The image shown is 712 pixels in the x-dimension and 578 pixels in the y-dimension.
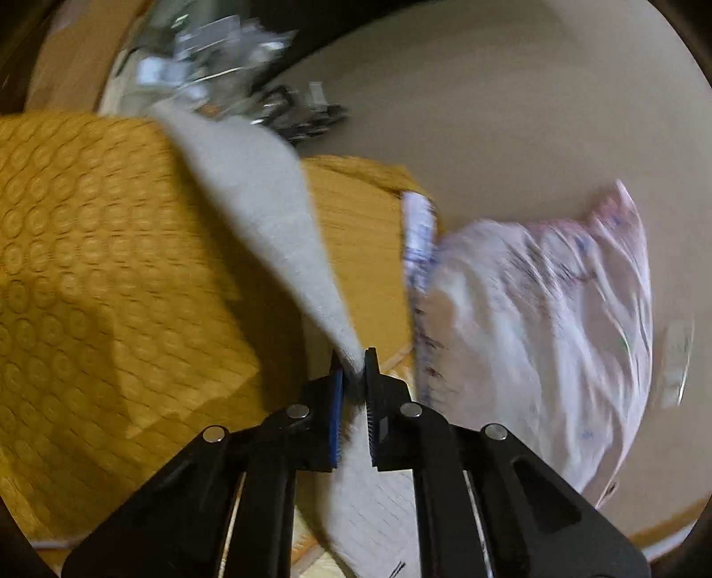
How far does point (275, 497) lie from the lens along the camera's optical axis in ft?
0.148

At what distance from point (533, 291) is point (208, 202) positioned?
31.0cm

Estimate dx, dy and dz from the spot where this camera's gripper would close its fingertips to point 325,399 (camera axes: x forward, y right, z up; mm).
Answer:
(-45, -9, -1)

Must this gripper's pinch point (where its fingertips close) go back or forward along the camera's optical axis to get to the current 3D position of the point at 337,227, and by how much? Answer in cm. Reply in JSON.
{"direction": "forward", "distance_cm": 7.9}

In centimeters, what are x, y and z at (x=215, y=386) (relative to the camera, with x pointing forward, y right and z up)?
(10.5, -6.1, -4.3)

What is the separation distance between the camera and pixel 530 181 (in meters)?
0.327

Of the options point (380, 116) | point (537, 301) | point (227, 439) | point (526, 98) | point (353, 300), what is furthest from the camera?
point (380, 116)

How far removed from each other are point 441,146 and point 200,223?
42.5 cm

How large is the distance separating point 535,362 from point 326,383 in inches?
10.17

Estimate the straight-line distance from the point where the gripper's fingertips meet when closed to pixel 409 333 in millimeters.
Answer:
186

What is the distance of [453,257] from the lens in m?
0.307

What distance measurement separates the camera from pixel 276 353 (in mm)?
136

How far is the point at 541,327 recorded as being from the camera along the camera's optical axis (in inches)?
9.67

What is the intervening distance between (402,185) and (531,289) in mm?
201

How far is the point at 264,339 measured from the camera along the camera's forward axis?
0.132 meters

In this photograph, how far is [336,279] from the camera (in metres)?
0.200

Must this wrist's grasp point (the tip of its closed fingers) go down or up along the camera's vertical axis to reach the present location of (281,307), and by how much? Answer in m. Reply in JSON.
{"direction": "up", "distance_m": 0.025}

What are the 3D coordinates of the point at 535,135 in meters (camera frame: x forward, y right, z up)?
(0.312, 0.287, 0.244)

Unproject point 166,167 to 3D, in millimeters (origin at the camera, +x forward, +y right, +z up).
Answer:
(94, -85, 55)

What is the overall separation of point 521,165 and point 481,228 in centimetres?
14.9

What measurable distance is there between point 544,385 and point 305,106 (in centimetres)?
60.9

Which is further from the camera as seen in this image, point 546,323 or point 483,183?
point 483,183

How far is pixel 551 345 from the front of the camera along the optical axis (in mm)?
238

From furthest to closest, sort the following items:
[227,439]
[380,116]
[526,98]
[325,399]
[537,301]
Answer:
[380,116], [526,98], [537,301], [325,399], [227,439]

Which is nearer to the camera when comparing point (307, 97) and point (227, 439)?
point (227, 439)

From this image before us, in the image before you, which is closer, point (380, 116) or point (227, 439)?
point (227, 439)

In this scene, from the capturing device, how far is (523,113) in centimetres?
31.7
